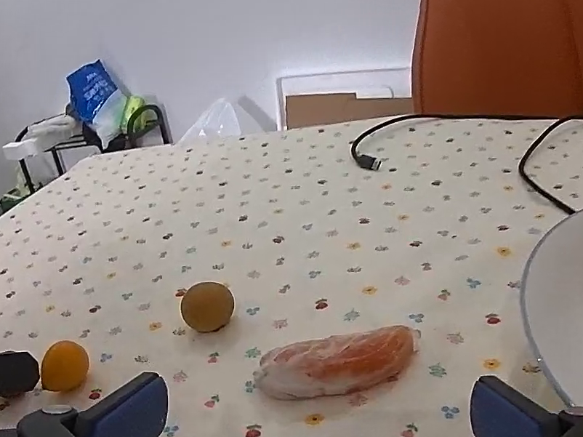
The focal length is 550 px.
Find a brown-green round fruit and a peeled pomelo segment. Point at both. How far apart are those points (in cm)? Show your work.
Brown-green round fruit: pixel (206, 307), depth ≈ 27.2 cm
Peeled pomelo segment: pixel (331, 366), depth ≈ 21.6 cm
Offset in the image plane ≈ 6.5 cm
Depth offset = 27.2 - 21.6 = 5.6 cm
Straight-line distance = sqrt(offset in the image plane^2 + depth offset^2) = sqrt(6.5^2 + 5.6^2) = 8.6 cm
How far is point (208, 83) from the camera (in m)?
1.84
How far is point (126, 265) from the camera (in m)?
0.36
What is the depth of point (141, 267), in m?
0.35
